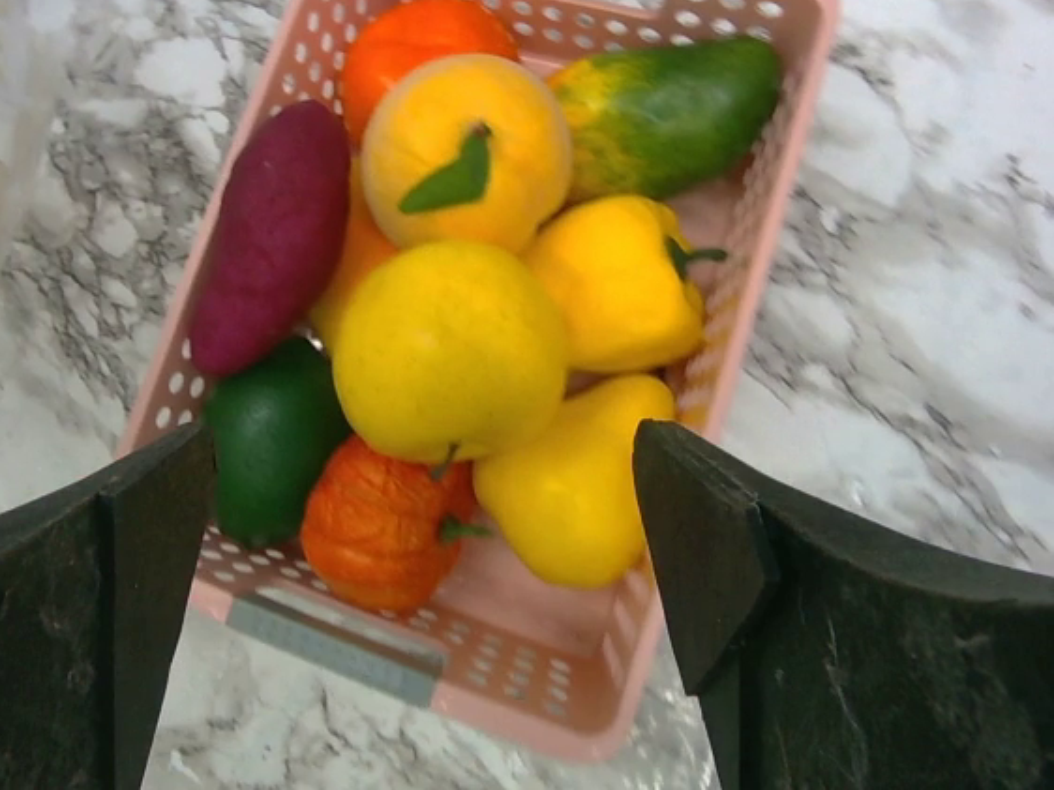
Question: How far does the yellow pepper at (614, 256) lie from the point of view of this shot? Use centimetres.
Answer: 27.8 centimetres

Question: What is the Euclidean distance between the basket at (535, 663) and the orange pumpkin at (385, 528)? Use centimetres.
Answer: 8.7 centimetres

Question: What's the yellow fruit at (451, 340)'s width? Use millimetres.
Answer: 77 millimetres

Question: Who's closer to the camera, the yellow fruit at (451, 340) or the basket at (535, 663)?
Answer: the yellow fruit

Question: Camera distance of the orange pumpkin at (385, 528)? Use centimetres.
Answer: 27.4 centimetres

